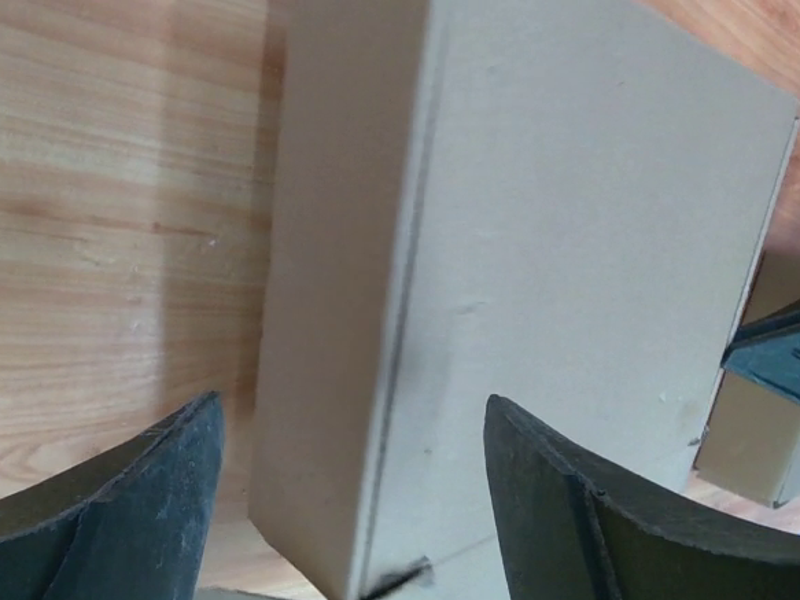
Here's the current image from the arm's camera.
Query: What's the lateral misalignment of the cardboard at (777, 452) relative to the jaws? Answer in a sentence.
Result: My estimate is 32 cm right.
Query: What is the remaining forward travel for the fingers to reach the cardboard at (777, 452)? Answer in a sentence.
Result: The cardboard at (777, 452) is 13 cm ahead.
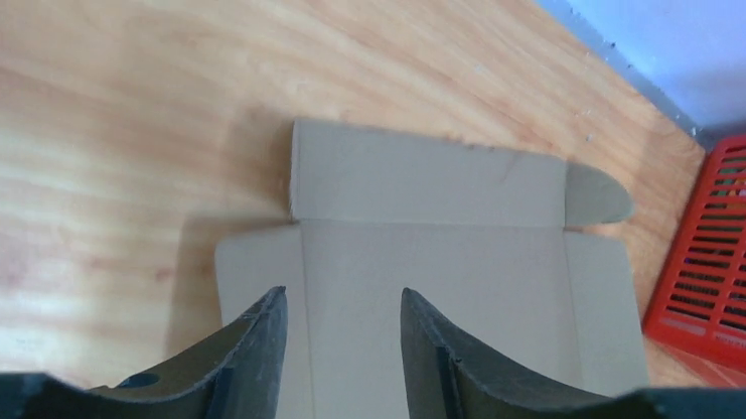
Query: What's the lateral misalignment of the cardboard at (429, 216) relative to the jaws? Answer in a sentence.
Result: My estimate is 6 cm right.
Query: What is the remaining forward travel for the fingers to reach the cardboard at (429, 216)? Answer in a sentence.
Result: The cardboard at (429, 216) is 13 cm ahead.
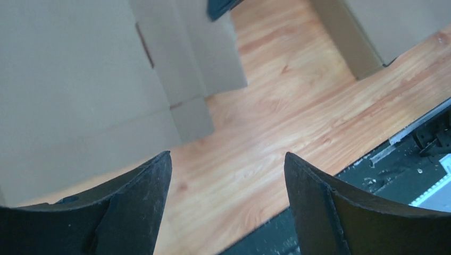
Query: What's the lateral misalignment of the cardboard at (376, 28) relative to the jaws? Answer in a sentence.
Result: My estimate is 24 cm right.
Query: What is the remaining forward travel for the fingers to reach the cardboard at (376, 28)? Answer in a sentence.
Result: The cardboard at (376, 28) is 28 cm ahead.
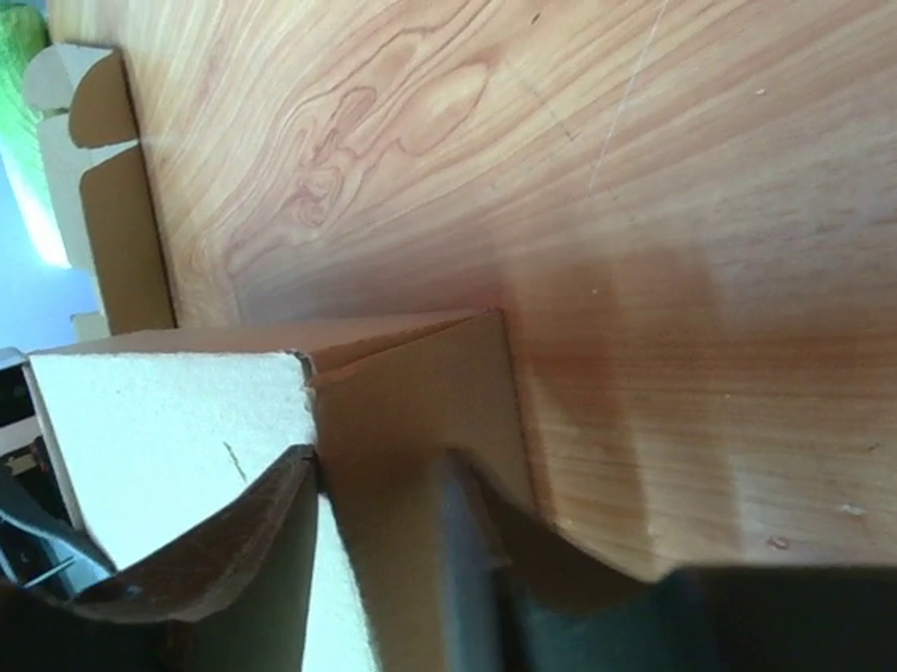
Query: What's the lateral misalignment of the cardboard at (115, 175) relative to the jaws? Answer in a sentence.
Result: My estimate is 18 cm left.
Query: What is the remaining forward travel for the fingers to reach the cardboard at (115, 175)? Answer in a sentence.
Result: The cardboard at (115, 175) is 33 cm ahead.
